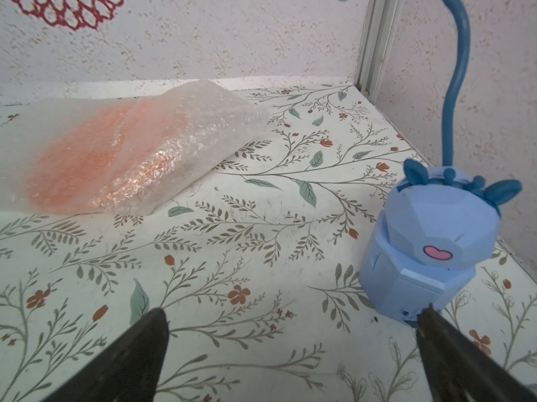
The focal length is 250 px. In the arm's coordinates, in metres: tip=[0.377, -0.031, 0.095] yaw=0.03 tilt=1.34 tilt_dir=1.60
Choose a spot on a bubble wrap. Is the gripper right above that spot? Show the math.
Bubble wrap: at (85, 154)
Going straight down, the gripper lands at: (291, 391)
Offset right in the image ≈ -0.200 m
Offset up in the image ≈ 0.158 m
Image right, in the arm's axes = (cos(yaw), sin(yaw)) = (cos(0.03), sin(0.03)) = (1.000, 0.030)
Image up, in the arm's axes = (-sin(yaw), cos(yaw)) = (-0.030, 1.000)
Move = offset right × image right + offset up × image up = -0.200 × (1.000, 0.030) + 0.158 × (-0.030, 1.000) = (-0.205, 0.152) m
Goal = tip + move = (0.377, -0.031) + (-0.205, 0.152) = (0.172, 0.121) m
Distance to move = √((-0.205)² + 0.152²) = 0.255 m
Lined up (within 0.02 m)? 0.255 ≥ 0.02, so no
